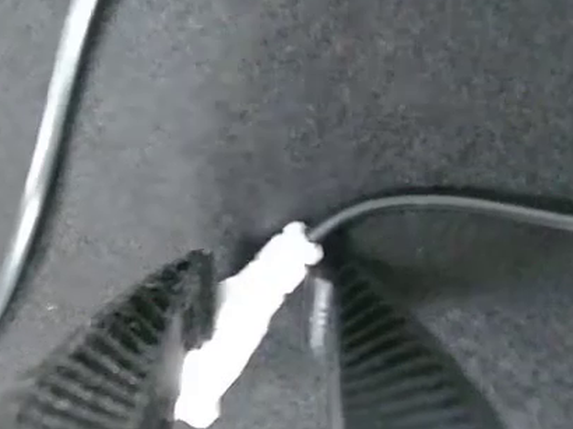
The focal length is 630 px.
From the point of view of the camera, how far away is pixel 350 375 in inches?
3.79

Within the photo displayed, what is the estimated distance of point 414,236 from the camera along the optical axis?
10.8 cm

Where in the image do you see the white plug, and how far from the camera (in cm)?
(229,341), 12.7 cm

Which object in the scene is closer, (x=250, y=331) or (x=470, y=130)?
(x=470, y=130)

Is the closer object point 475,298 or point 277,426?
point 475,298

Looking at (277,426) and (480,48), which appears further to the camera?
(277,426)

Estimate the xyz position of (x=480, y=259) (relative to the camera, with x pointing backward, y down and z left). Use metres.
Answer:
(-0.106, 0.007, -0.032)

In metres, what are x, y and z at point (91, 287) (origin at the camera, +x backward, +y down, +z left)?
(-0.137, 0.016, 0.042)

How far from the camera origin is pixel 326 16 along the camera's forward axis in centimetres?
9.9

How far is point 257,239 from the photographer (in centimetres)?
11.8

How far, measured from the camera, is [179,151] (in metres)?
0.12

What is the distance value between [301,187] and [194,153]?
0.02m

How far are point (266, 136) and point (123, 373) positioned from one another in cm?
4.5

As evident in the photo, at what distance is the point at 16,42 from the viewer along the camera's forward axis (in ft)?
0.39

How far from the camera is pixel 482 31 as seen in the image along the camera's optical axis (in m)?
0.09

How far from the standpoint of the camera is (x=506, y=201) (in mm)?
101

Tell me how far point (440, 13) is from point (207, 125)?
44mm
